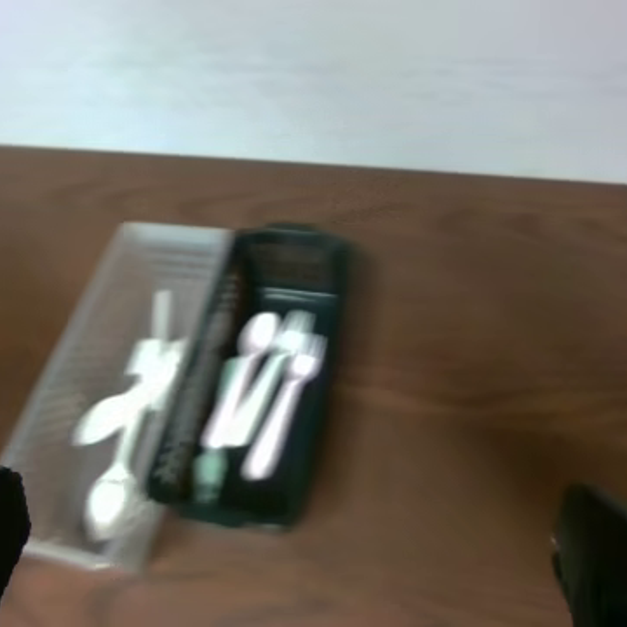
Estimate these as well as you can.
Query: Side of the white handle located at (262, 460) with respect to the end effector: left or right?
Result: left
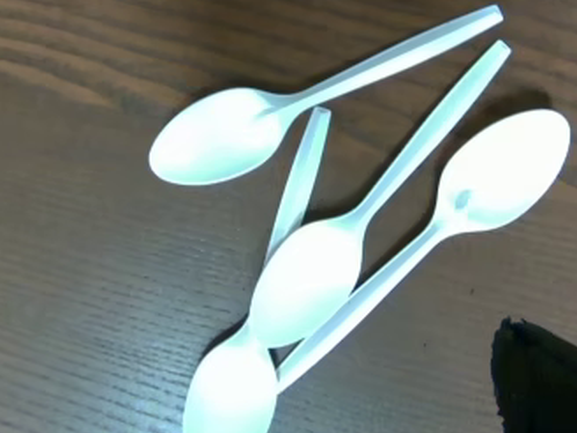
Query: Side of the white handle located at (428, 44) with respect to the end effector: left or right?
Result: right
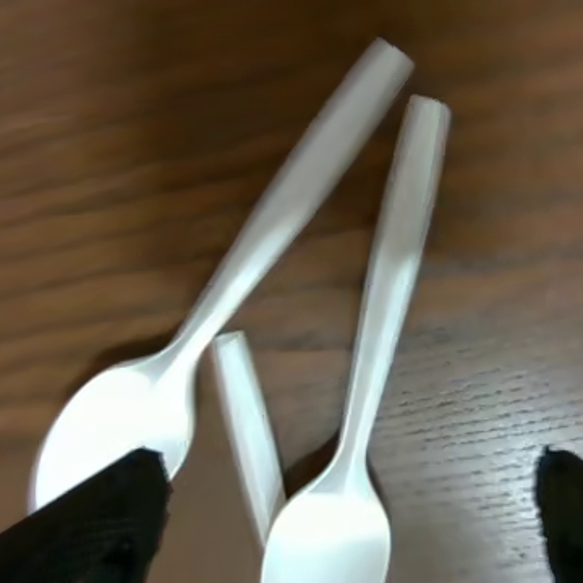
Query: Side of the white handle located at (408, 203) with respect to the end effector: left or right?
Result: right
